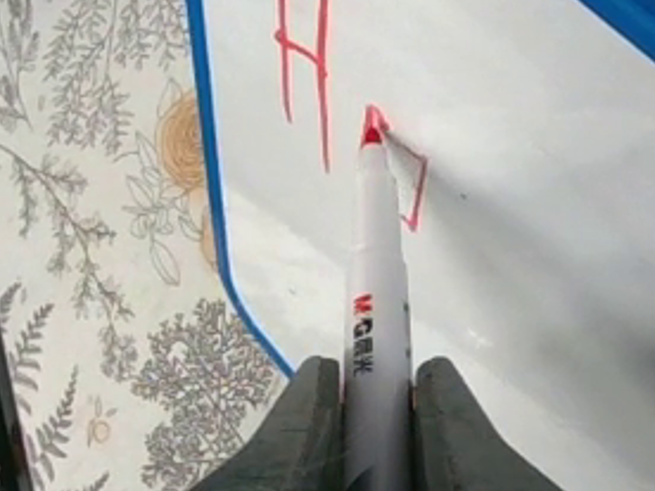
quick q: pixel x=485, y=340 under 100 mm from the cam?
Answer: No
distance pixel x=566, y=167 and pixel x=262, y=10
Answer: They're about 82 mm apart.
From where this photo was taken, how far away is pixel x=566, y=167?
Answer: I'd say 149 mm.
